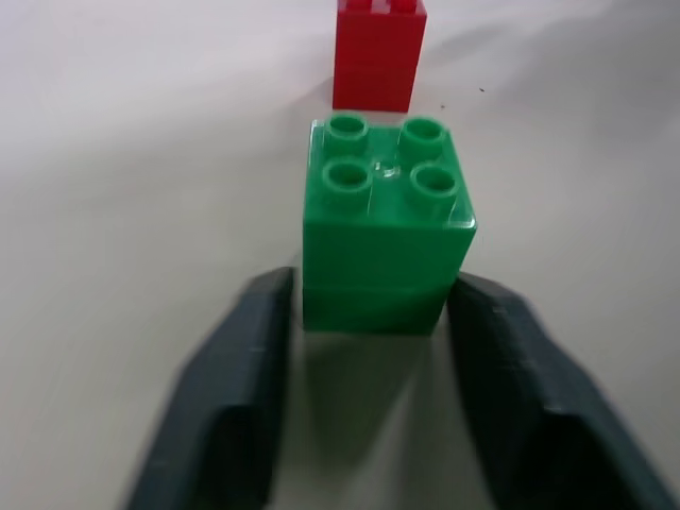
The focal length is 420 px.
What's the spatial distance between the point at x=324, y=268 and the point at x=341, y=356? Report lengths in centimetres. Roughly is fine.
From the point at x=324, y=268 to the point at x=341, y=356 it is 2 centimetres.
Find the depth of the point at x=411, y=378. Report lengths in centimetres. Roughly is fine.
Relative to the camera, the point at x=411, y=378 sits at a depth of 9 centimetres.
depth of the point at x=426, y=373
Report lengths in centimetres. Roughly is fine.
In camera coordinates, the point at x=426, y=373 has a depth of 9 centimetres.
In the actual world, the point at x=466, y=423 is how far from the point at x=376, y=218? Report lengths in centimetres. Roughly is fine.
In the real scene, the point at x=466, y=423 and the point at x=376, y=218 are separated by 5 centimetres, point to point.
need distance the point at x=455, y=156 to the point at x=426, y=373
Report lengths in centimetres. Roughly is fine.
As the crow flies, the point at x=455, y=156 to the point at x=426, y=373 is 5 centimetres.
Camera-to-point at x=376, y=218 range? Report lengths in centimetres. Roughly is fine.
The point at x=376, y=218 appears at a camera distance of 8 centimetres.
